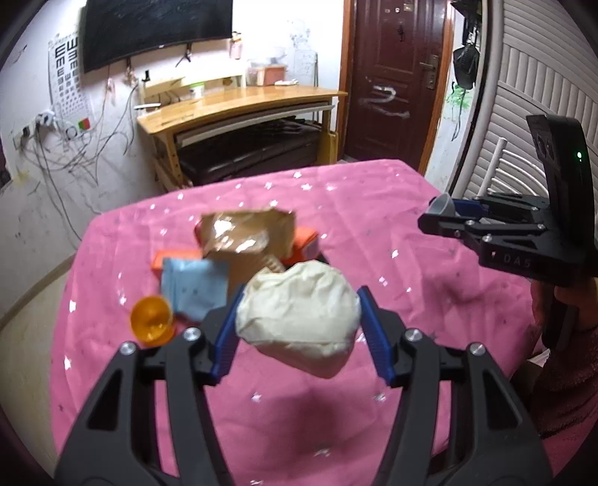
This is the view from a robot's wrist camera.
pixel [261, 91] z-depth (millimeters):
1163
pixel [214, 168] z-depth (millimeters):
967
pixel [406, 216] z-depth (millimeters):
287
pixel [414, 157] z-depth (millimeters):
1591
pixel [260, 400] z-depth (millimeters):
128
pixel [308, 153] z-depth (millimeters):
1398
